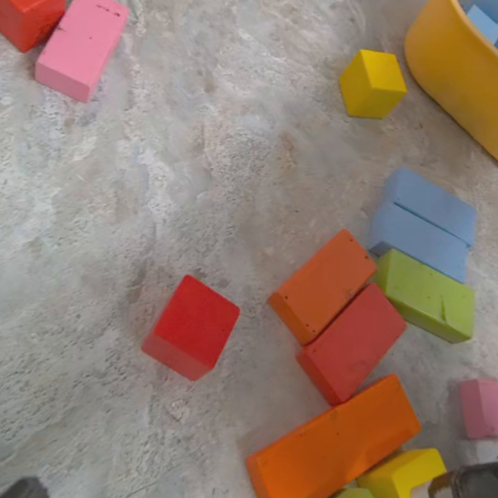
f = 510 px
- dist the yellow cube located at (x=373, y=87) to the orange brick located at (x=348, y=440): 0.188 m
